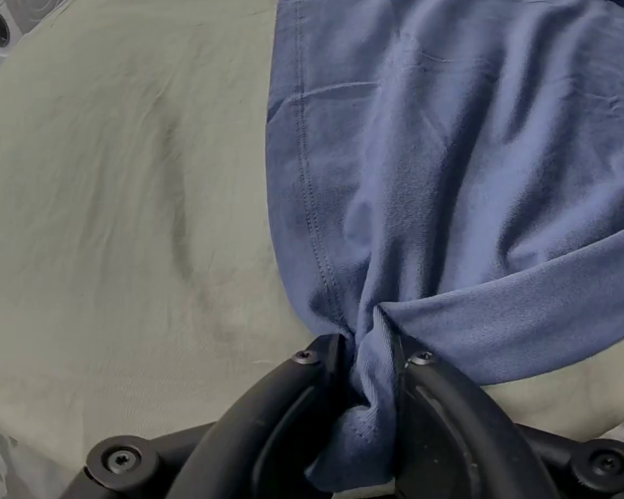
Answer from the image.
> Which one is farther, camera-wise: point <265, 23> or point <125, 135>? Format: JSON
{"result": "point <265, 23>"}
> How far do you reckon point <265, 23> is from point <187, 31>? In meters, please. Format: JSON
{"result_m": 0.076}
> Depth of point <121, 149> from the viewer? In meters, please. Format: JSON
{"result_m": 0.172}
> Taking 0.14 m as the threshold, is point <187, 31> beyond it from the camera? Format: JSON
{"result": true}
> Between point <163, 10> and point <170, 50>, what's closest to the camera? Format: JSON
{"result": "point <170, 50>"}
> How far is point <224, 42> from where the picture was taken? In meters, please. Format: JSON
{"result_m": 0.198}
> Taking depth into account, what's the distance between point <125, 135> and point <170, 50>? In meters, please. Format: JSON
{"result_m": 0.094}
